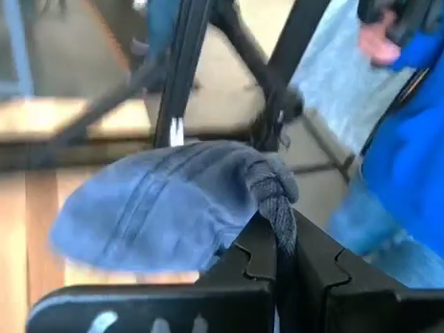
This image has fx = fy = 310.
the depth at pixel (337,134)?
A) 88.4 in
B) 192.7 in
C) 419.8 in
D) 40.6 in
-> A)
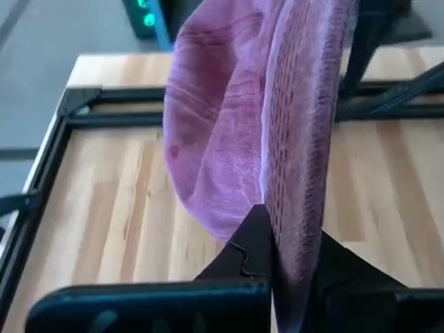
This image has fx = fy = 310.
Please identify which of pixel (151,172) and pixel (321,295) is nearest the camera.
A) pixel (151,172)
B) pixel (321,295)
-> B)
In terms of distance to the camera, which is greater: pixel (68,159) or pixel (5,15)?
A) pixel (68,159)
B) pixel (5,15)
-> B)
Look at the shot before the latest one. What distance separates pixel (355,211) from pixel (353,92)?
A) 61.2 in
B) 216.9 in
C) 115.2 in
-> A)
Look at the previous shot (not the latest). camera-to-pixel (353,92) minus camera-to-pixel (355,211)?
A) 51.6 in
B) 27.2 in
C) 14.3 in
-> A)
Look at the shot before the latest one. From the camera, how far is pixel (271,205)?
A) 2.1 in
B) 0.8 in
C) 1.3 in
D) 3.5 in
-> D)
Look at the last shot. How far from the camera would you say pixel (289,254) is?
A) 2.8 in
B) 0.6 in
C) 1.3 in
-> A)
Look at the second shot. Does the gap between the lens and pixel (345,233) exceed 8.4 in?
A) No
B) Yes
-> B)
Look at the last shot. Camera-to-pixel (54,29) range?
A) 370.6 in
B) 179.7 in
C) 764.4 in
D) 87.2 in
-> D)
